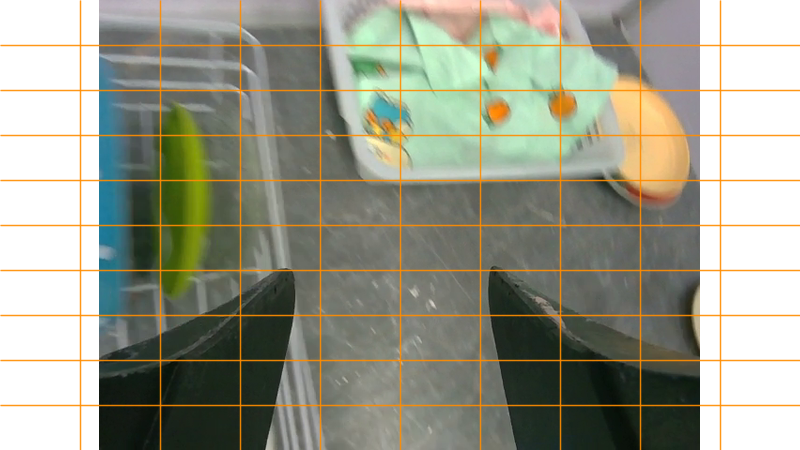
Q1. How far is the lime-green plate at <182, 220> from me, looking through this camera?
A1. ~27.7 cm

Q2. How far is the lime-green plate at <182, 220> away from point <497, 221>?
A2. ~36.8 cm

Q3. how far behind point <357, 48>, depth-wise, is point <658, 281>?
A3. ~14.6 cm

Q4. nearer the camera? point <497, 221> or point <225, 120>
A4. point <225, 120>

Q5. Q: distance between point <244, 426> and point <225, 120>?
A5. ~39.4 cm

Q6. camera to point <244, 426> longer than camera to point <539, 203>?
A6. no

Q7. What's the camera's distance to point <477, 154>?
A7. ~49.4 cm

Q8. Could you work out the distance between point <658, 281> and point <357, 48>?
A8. ~53.7 cm

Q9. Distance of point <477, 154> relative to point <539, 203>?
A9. ~13.0 cm

